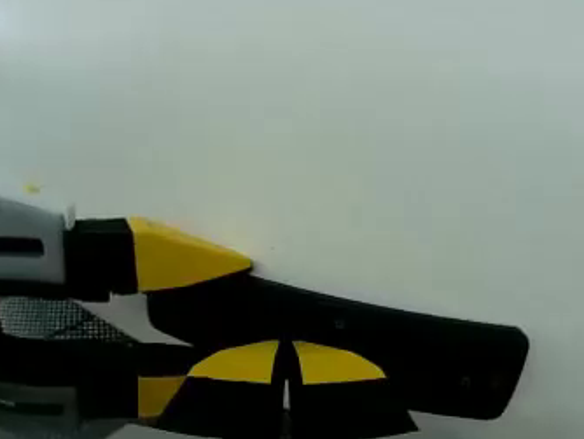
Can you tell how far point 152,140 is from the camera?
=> 16.3 cm
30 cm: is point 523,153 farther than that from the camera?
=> Nope
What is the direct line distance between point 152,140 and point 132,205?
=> 3.4 cm
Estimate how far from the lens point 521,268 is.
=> 11.3 cm
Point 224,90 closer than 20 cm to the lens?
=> Yep
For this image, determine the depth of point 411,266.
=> 12.7 cm
